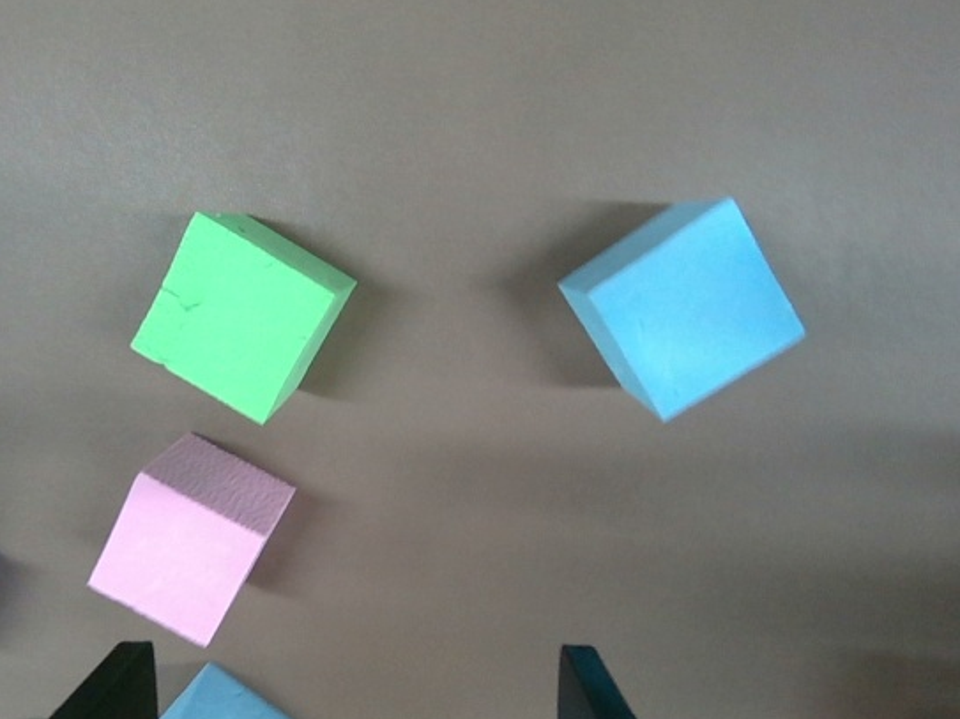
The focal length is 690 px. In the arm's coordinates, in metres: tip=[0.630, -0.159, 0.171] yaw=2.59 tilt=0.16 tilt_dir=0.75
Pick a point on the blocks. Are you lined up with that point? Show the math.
Blocks: pixel (683, 310)
Spot straight below the gripper: (393, 462)
Gap right in the picture ≈ 0.113 m
Gap up in the picture ≈ 0.078 m
Picture right, in the arm's axes = (cos(yaw), sin(yaw)) = (cos(2.59), sin(2.59)) = (-0.852, 0.524)
Picture up, in the arm's axes = (-sin(yaw), cos(yaw)) = (-0.524, -0.852)
Move = gap right * picture right + gap up * picture up = 0.113 * (-0.852, 0.524) + 0.078 * (-0.524, -0.852) = (-0.137, -0.007) m
Target = tip + move = (0.630, -0.159) + (-0.137, -0.007) = (0.493, -0.166) m
Distance to move = sqrt((-0.137)^2 + (-0.007)^2) = 0.137 m
Lined up (within 0.02 m)? 0.137 >= 0.02, so no
